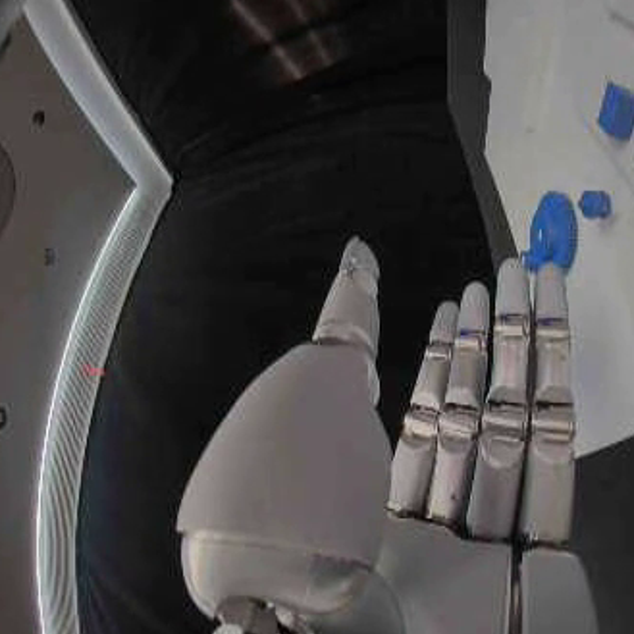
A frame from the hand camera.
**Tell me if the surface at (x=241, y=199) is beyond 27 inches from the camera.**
yes

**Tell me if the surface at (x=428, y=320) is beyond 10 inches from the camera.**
yes

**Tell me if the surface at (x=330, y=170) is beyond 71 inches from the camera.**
no

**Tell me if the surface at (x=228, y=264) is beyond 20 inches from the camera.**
yes

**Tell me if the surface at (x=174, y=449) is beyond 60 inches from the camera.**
no

